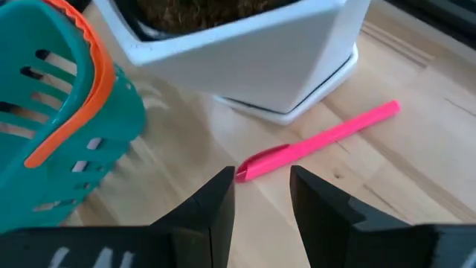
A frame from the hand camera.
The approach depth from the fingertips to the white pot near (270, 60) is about 0.9 cm.
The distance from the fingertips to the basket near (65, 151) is 16.4 cm.
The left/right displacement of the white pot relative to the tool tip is 0.1 cm to the right.
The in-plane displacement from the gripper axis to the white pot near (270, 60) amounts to 0.1 cm to the right and 4.9 cm up.
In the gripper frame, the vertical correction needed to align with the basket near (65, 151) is 2.1 cm down.
